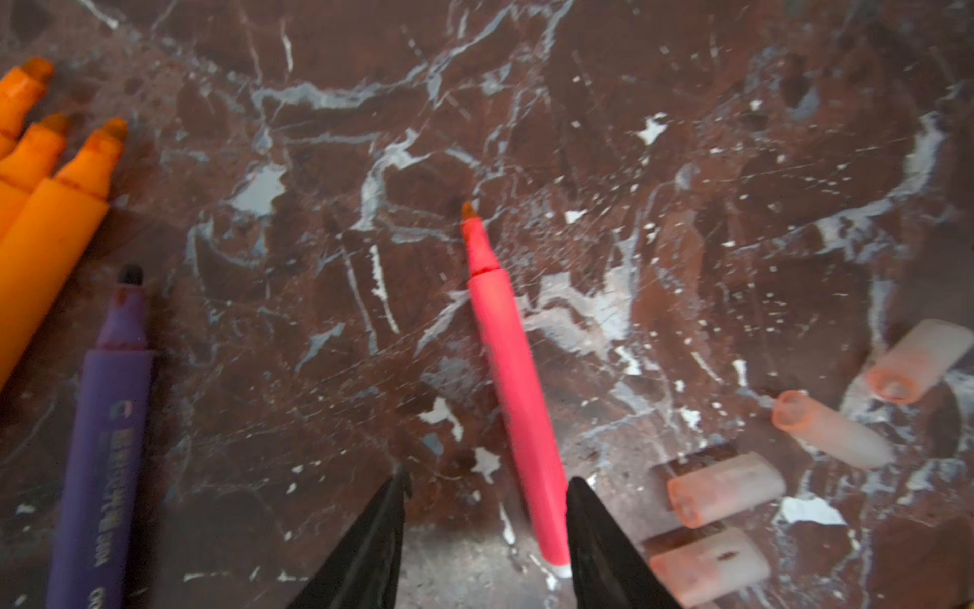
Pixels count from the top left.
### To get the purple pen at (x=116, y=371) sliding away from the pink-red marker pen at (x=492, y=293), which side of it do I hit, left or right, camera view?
right

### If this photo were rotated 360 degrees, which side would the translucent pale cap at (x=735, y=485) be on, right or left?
right

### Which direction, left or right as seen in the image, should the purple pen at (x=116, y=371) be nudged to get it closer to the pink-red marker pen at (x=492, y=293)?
right

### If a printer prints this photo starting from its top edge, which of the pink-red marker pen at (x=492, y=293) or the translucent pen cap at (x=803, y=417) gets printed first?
the pink-red marker pen

